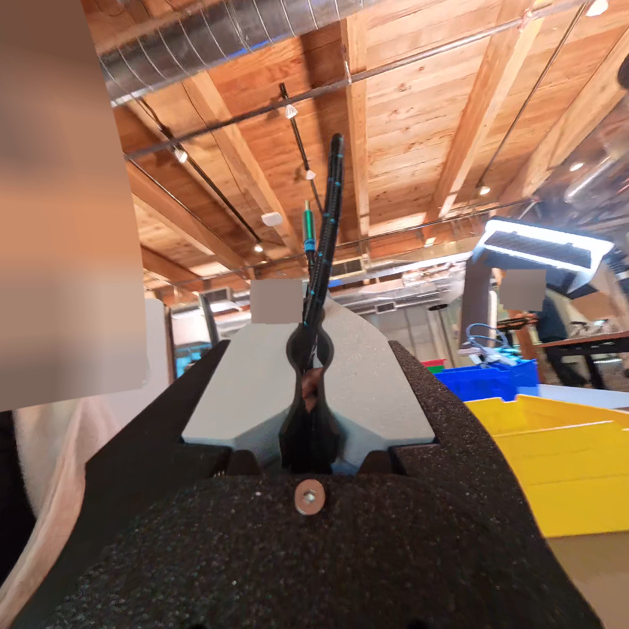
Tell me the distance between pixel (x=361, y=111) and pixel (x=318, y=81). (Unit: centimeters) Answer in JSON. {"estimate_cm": 51.7}
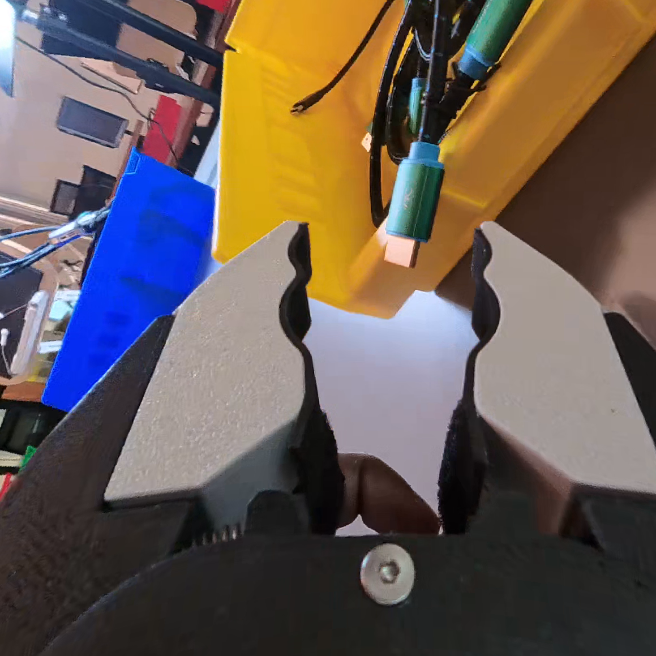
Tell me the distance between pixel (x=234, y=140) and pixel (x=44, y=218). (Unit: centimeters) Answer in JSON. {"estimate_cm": 603.9}
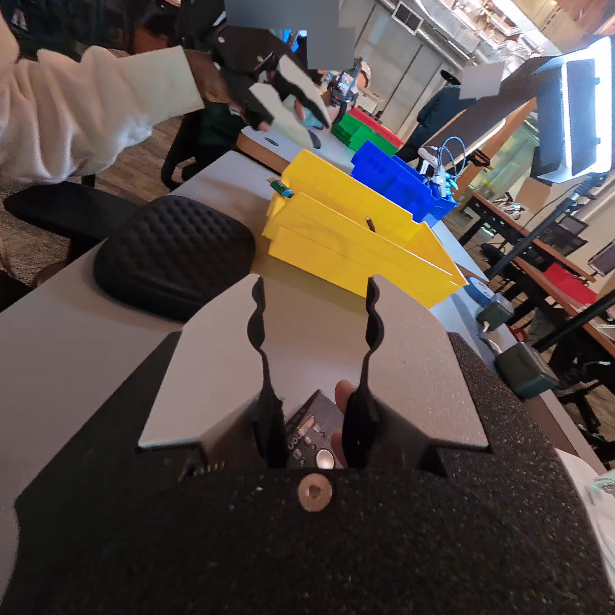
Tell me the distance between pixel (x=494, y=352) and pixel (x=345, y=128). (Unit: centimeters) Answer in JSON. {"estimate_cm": 120.9}
